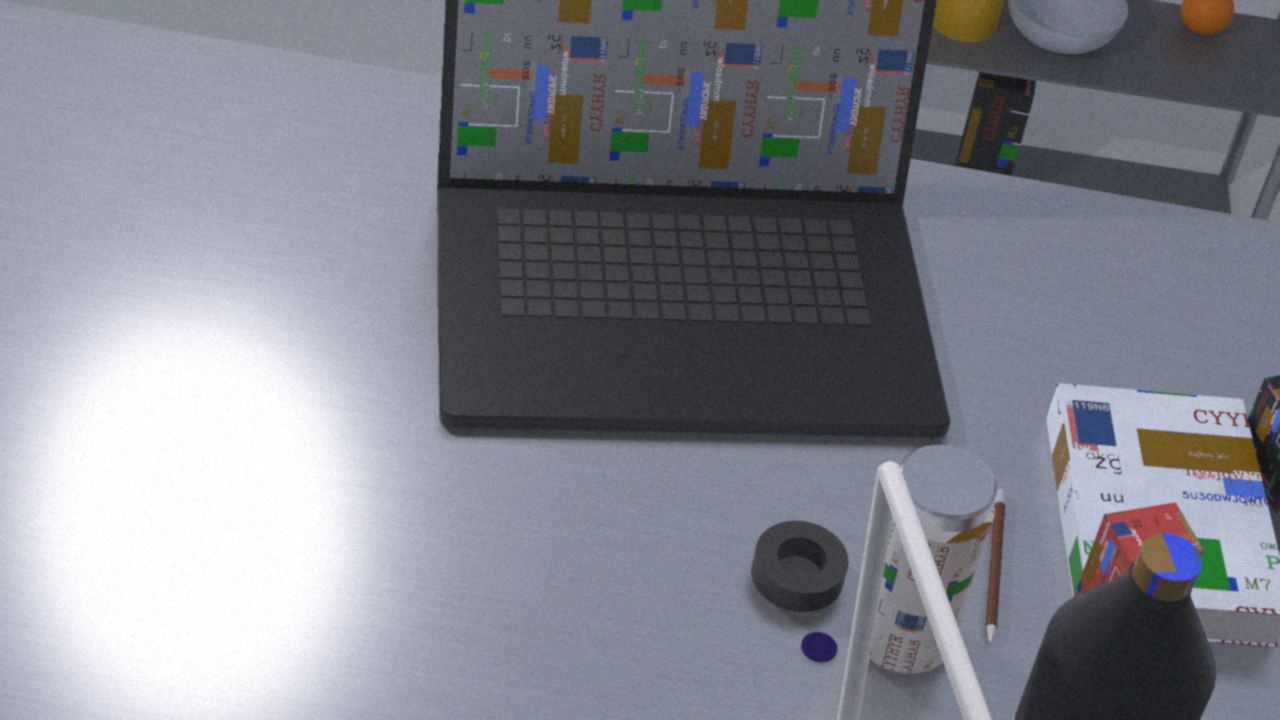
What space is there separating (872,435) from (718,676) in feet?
0.79

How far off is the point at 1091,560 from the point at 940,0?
5.310 feet

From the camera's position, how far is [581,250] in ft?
5.53

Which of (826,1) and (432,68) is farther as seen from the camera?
(432,68)

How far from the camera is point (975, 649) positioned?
148.0 centimetres

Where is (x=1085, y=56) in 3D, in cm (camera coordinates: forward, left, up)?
(286.6, -54.6, 37.2)

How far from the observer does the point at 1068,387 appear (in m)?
1.61

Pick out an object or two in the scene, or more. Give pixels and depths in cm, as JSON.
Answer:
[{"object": "coin", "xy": [819, 647], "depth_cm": 146.5}]

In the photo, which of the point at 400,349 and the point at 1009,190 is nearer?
the point at 400,349

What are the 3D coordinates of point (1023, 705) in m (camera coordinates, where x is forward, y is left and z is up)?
(1.221, -0.200, -0.181)

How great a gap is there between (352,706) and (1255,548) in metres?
0.59

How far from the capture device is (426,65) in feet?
10.32

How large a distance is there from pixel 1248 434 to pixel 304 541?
641 mm

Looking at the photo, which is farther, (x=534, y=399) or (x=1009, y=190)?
(x=1009, y=190)

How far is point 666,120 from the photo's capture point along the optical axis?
67.17 inches

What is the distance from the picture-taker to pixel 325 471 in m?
1.53

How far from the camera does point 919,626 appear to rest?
4.658 feet

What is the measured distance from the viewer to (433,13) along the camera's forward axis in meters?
3.23
